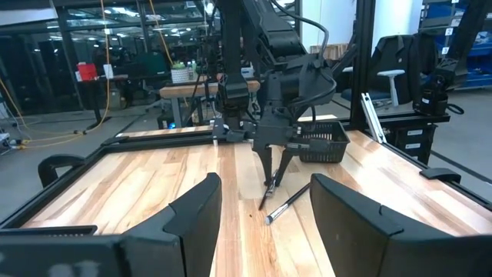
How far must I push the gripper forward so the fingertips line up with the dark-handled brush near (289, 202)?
0.257 meters
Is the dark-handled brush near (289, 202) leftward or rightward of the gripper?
right
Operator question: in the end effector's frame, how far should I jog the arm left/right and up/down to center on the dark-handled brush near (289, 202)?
right 0.058 meters, down 0.182 meters
